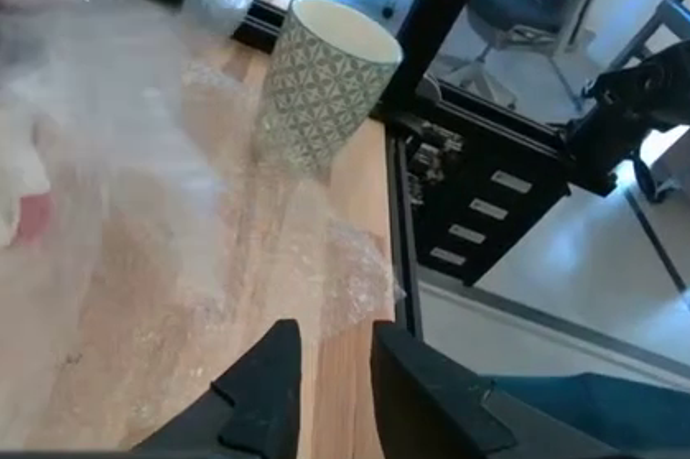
> What's the patterned cup at x=325, y=68's width? Use m.
For the patterned cup at x=325, y=68, the width is 0.08 metres.
> Please estimate the real-world length of the patterned cup at x=325, y=68, taking its longest visible dimension. Use m.
The length of the patterned cup at x=325, y=68 is about 0.12 metres.
